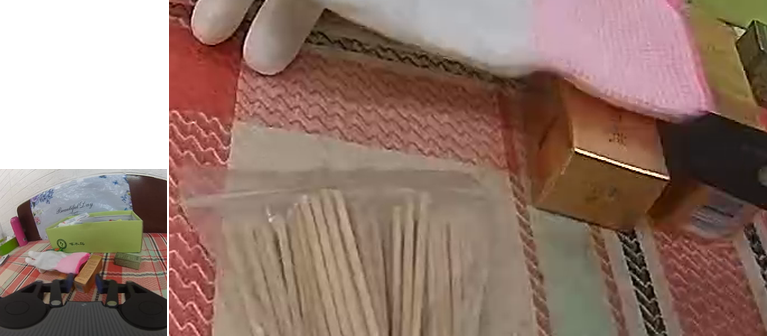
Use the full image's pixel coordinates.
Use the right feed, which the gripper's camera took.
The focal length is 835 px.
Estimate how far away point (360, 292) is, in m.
0.180
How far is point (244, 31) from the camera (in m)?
0.242
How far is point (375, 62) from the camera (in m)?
0.250
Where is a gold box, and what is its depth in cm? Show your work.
Pixel: (598, 162)
Edge pixels: (574, 218), (609, 104)
Size in the image = √((609 − 574)² + (218 − 104)²) = 119 px
Actual size ≈ 3.3 cm
Distance from the camera = focal length × actual size ÷ size in the image = 835 × 3.3 ÷ 119 = 23.2 cm
